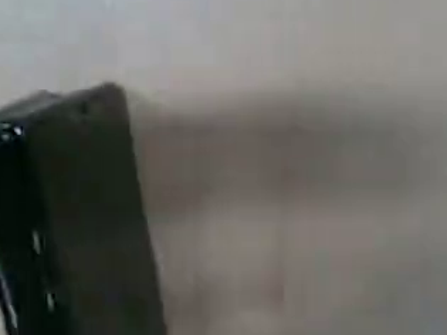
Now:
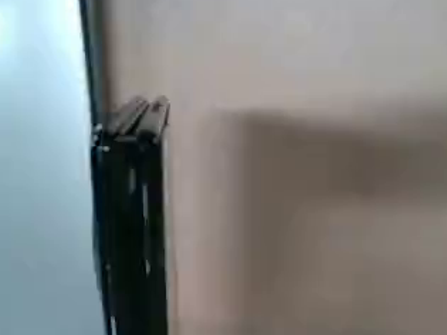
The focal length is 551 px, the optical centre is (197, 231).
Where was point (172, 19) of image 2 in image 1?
out of view
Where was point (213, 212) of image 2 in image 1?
out of view
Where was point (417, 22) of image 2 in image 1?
out of view
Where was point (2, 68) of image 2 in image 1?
out of view
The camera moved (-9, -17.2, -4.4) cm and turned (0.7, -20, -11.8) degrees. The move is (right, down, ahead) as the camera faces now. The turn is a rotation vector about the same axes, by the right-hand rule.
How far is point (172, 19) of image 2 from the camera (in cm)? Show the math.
Same point in image 1: out of view, so can't triangulate
Estimated depth: about 19.3 cm
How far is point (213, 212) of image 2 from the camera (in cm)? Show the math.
Same point in image 1: out of view, so can't triangulate
Estimated depth: about 20.8 cm
